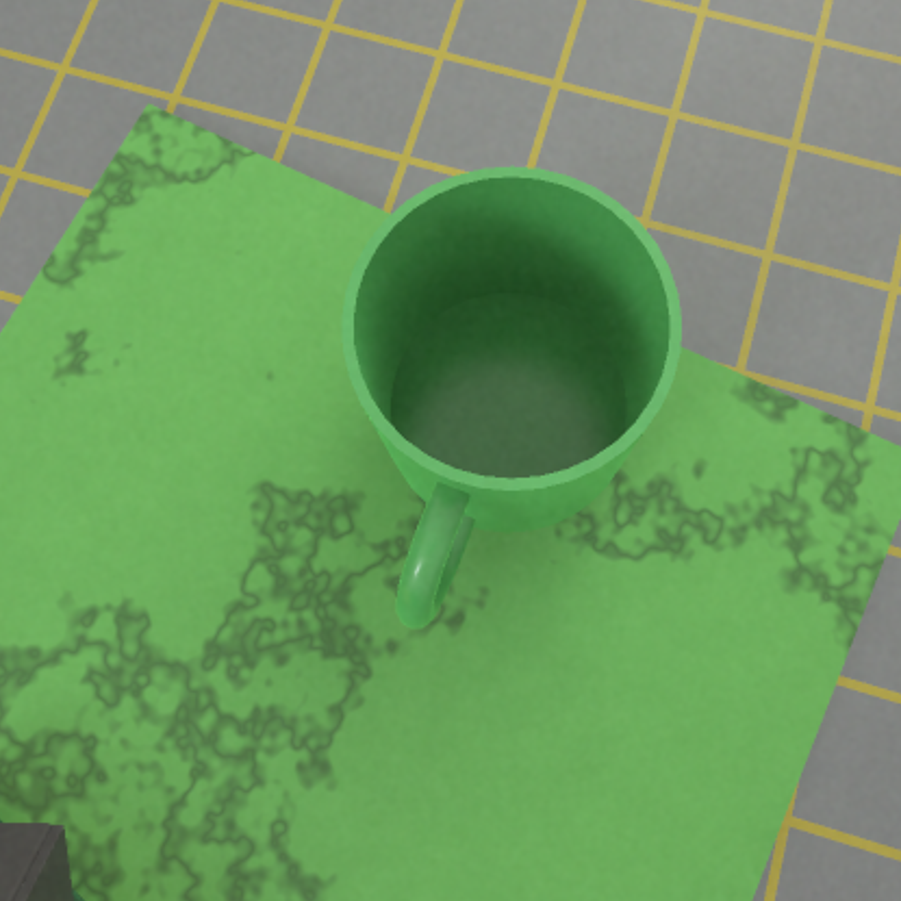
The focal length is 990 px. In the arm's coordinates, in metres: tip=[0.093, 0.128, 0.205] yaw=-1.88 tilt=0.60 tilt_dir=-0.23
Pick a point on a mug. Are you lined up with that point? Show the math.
Mug: pixel (506, 354)
Spot straight below the gripper: (508, 731)
Offset right in the image ≈ -0.004 m
Offset up in the image ≈ 0.123 m
Image right, in the arm's axes = (cos(yaw), sin(yaw)) = (cos(-1.88), sin(-1.88)) = (-0.304, -0.953)
Image up, in the arm's axes = (-sin(yaw), cos(yaw)) = (0.953, -0.304)
Move = offset right × image right + offset up × image up = -0.004 × (-0.304, -0.953) + 0.123 × (0.953, -0.304) = (0.118, -0.034) m
Target = tip + move = (0.093, 0.128) + (0.118, -0.034) = (0.211, 0.094) m
Distance to move = √(0.118² + (-0.034)²) = 0.123 m
Lined up (within 0.02 m)? 0.123 ≥ 0.02, so no
